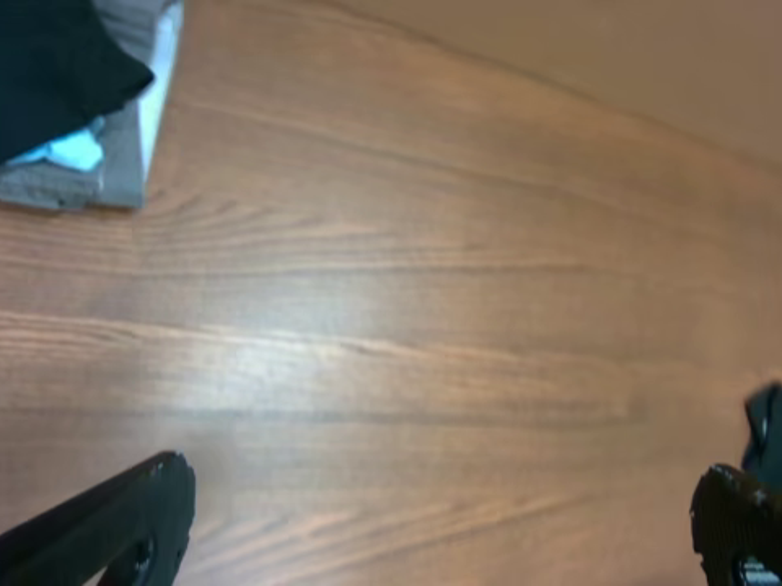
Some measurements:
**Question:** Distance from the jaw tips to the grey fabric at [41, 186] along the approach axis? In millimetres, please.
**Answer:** 303 millimetres.

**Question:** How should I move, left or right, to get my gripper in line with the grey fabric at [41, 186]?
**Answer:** Left.

